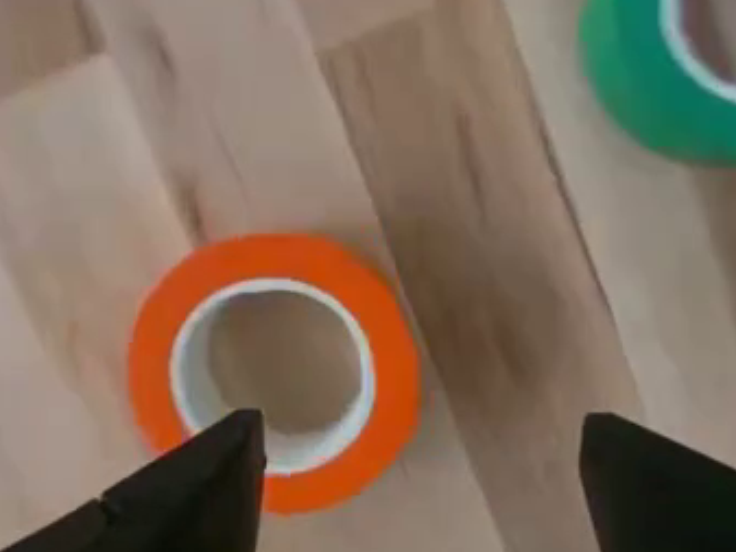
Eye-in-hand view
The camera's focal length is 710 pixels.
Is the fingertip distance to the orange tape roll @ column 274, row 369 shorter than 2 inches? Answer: No.
